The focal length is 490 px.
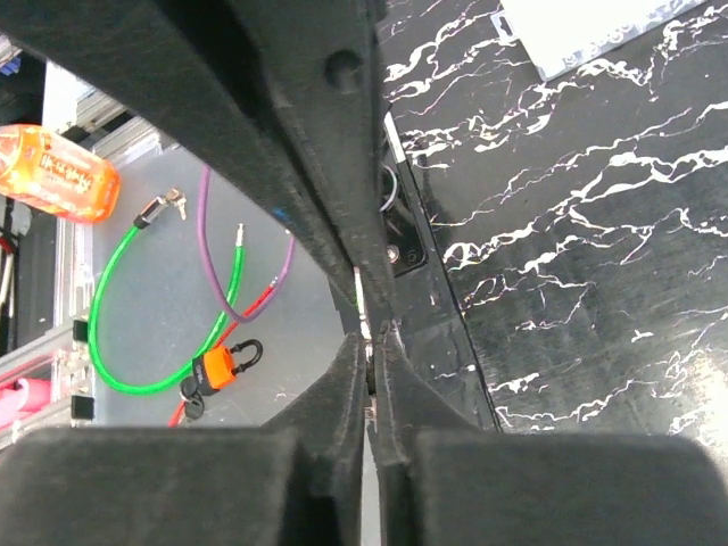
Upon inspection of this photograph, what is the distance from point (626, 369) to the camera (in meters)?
0.385

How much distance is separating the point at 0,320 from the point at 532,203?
8.225 ft

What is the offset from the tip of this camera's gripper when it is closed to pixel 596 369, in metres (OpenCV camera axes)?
(0.188, 0.058, 0.246)

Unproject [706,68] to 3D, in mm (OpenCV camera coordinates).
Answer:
(304, -181, 425)

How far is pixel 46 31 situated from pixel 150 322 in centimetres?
63.5

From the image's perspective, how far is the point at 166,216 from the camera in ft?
2.305

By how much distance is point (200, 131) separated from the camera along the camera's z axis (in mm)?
98

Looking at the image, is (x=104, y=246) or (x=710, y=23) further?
(x=104, y=246)

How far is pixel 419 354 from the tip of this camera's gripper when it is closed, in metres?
0.331

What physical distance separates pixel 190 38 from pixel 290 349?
0.475 meters

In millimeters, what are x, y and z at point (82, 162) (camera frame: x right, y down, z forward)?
(-405, -160, 719)

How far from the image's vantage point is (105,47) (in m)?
0.077

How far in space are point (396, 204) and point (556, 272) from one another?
0.587ft

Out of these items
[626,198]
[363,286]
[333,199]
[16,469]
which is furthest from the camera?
[626,198]

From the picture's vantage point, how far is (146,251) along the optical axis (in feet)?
2.293

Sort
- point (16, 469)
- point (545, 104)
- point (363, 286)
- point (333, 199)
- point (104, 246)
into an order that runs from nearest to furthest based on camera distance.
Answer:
point (16, 469), point (333, 199), point (363, 286), point (545, 104), point (104, 246)

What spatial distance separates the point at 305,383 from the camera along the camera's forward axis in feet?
1.692

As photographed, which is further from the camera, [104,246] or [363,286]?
[104,246]

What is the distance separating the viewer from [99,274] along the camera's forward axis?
734 mm

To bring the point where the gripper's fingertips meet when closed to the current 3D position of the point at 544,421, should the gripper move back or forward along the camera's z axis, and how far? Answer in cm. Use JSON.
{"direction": "forward", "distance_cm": 25.2}

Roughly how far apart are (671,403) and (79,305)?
0.754m

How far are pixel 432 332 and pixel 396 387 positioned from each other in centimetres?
38.0

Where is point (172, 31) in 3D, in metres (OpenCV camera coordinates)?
(-0.030, -0.038, 0.078)

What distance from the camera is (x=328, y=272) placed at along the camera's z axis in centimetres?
13.9

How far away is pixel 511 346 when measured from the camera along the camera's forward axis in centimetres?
43.1

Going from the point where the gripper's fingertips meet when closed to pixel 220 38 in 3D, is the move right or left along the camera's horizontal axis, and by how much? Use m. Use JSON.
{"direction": "left", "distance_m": 0.028}

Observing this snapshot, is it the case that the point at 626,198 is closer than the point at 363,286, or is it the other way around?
the point at 363,286
